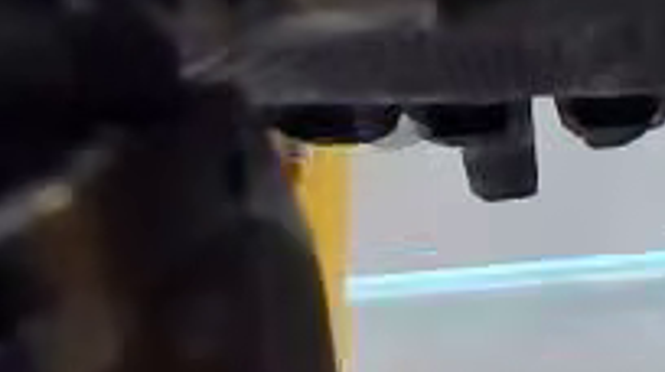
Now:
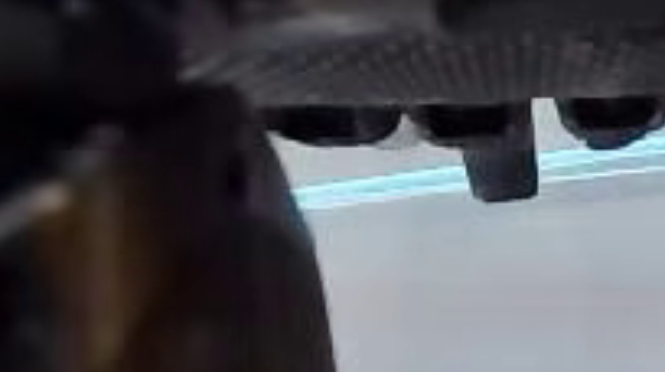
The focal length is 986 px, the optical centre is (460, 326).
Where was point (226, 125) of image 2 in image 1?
on the gripper
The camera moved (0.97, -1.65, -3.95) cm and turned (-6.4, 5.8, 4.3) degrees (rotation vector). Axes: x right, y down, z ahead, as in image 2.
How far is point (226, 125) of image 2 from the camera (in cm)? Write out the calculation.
In image 1: it moves with the camera, so can't triangulate
Estimated depth ≈ 6.1 cm
